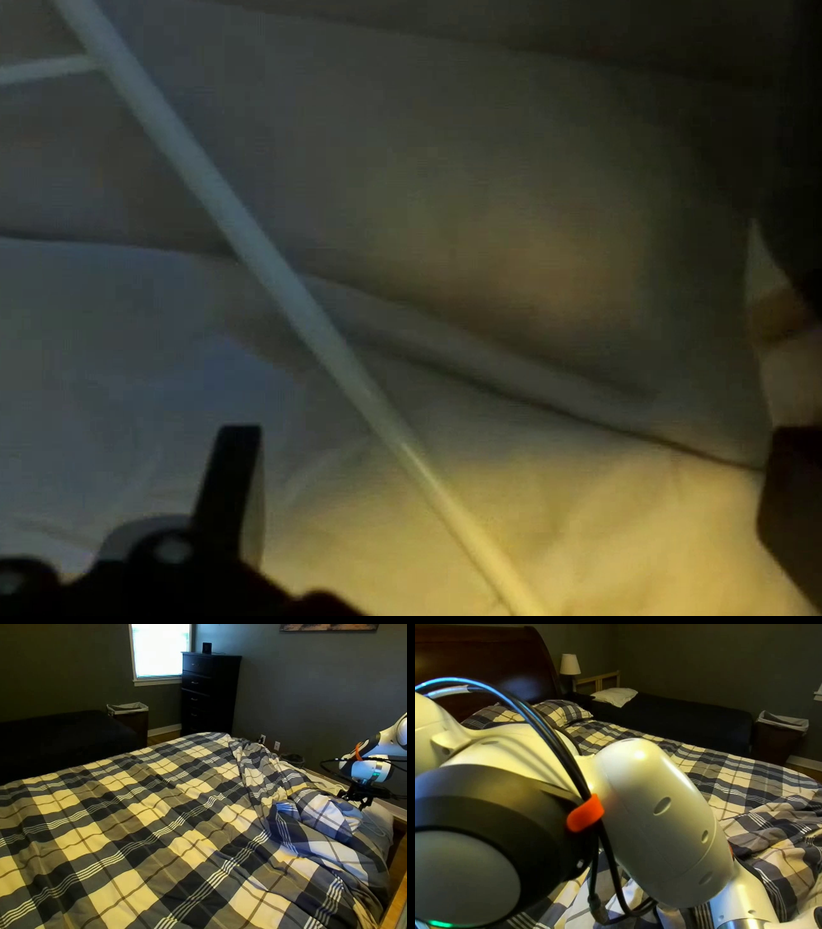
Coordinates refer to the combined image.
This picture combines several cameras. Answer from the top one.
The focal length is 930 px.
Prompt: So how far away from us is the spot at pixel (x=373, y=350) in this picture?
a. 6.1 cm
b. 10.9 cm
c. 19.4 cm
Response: c

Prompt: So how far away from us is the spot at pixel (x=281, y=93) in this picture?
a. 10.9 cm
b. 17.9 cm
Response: b

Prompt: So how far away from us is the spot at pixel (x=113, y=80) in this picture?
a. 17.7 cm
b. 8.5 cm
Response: a

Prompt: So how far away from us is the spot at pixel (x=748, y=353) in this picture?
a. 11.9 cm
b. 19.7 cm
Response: b

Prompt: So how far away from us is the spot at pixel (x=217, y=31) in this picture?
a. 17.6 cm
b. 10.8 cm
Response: a

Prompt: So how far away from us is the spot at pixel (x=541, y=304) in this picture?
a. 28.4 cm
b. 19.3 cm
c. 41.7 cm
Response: b

